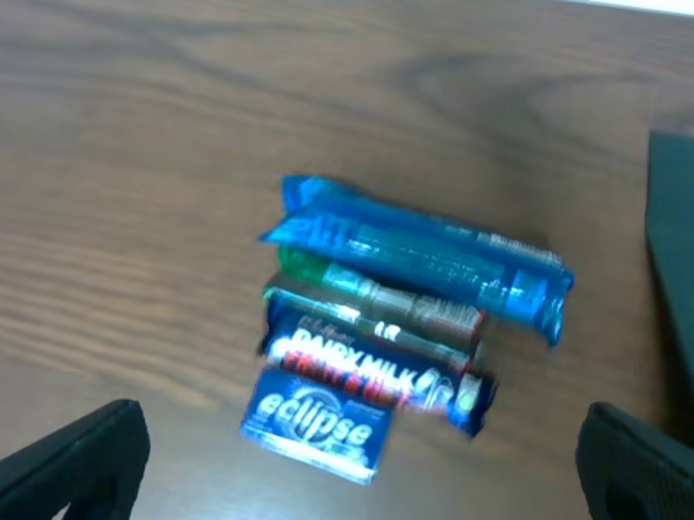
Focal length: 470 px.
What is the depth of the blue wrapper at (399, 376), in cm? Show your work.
Actual size: about 13.3 cm
Edges: (268, 327), (486, 409)
Apparent size = sqrt((486 - 268)^2 + (409 - 327)^2) = 233 px
Distance from the camera = focal length * actual size / apparent size = 470 * 13.3 / 233 = 26.8 cm
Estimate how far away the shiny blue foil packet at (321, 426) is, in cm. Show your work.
Actual size: about 7.6 cm
Edges: (251, 400), (382, 449)
Apparent size = sqrt((382 - 251)^2 + (449 - 400)^2) = 140 px
Distance from the camera = focal length * actual size / apparent size = 470 * 7.6 / 140 = 25.5 cm
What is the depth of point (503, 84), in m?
0.348
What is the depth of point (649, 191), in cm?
31.6
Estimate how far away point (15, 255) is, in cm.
31.5
